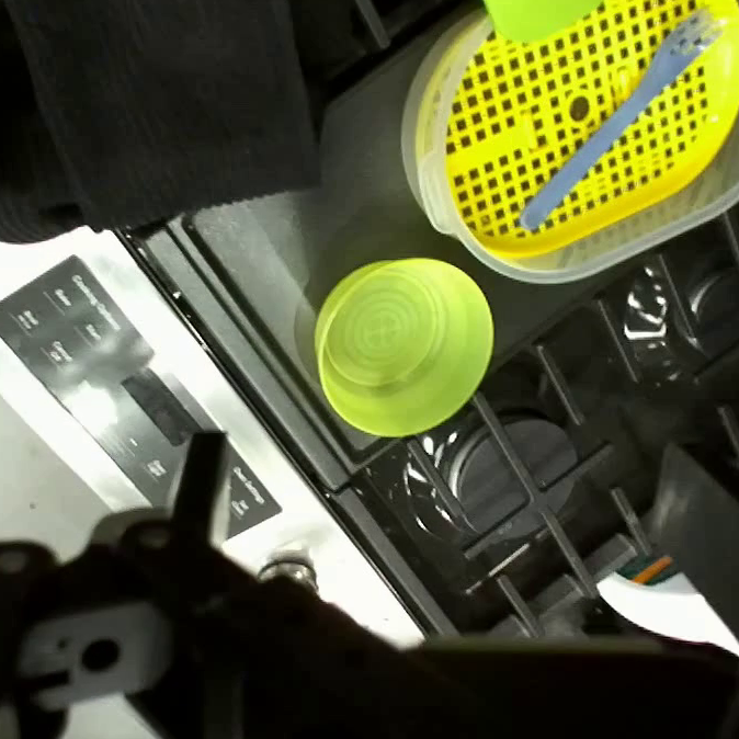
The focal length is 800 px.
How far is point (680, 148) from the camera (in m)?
0.542
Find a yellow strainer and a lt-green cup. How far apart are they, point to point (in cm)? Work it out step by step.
Yellow strainer: pixel (533, 128), depth ~ 50.4 cm
Lt-green cup: pixel (406, 349), depth ~ 55.6 cm
Offset across the image ~ 15.4 cm
Depth offset = 55.6 - 50.4 = 5.2 cm
Total distance = sqrt(offset across the image**2 + depth offset**2) = sqrt(15.4**2 + 5.2**2) = 16.3 cm
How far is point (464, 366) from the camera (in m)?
0.545
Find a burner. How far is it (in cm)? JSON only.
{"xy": [538, 453], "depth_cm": 67.1}
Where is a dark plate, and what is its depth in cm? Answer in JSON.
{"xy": [357, 205], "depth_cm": 51.3}
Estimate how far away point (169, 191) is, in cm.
41.3
